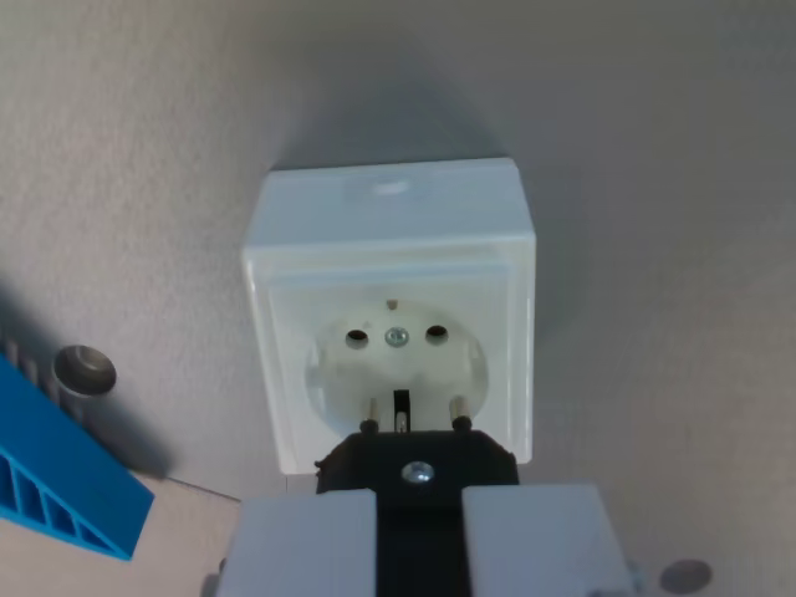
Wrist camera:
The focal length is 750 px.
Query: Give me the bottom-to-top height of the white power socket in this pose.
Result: roughly 5.1 centimetres
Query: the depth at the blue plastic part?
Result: roughly 21.2 centimetres
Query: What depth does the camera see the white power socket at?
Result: roughly 15.4 centimetres
